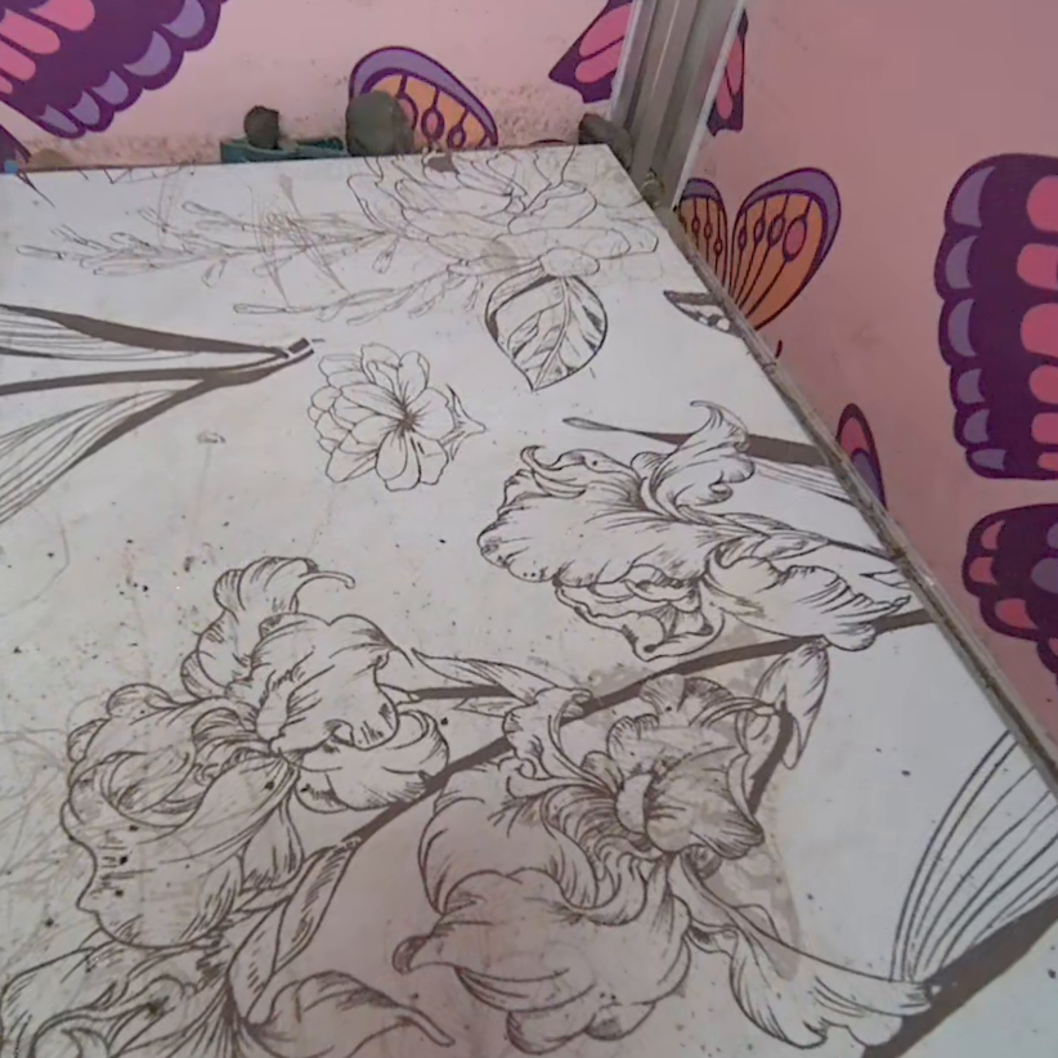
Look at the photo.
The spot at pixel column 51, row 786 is 0.0 centimeters above the table.
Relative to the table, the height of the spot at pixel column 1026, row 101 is 8.1 centimeters.
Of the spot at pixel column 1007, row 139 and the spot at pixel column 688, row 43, the spot at pixel column 688, row 43 is lower.
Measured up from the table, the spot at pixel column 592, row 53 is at 1.8 centimeters.
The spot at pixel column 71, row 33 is 3.0 centimeters above the table.
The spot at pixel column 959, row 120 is 6.6 centimeters above the table.
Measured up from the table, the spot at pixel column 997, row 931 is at 0.0 centimeters.
